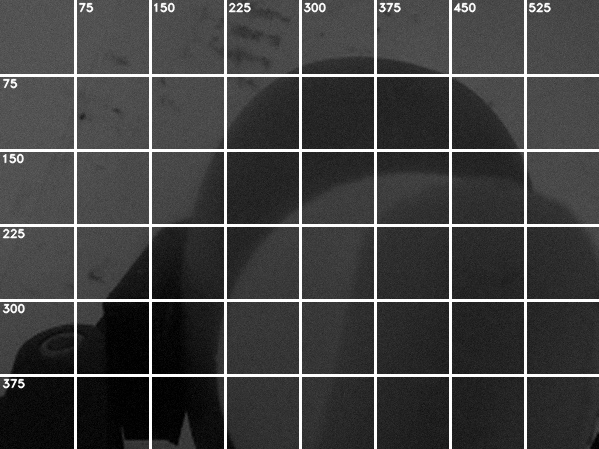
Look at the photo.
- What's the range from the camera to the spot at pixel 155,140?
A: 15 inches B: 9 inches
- B
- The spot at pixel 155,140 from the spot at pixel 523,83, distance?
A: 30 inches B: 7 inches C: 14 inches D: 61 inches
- B
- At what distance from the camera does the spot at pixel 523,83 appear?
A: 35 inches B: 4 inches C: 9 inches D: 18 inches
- C
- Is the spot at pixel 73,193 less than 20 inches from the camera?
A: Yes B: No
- A
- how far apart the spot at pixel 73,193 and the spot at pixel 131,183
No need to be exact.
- 1 inch
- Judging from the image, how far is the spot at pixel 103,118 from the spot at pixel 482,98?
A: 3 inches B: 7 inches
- B
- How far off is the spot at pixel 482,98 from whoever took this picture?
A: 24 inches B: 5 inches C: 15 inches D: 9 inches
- D
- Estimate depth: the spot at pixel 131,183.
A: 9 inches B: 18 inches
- A
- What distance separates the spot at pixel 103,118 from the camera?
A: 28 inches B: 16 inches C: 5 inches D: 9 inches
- D
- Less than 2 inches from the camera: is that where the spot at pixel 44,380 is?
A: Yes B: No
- B
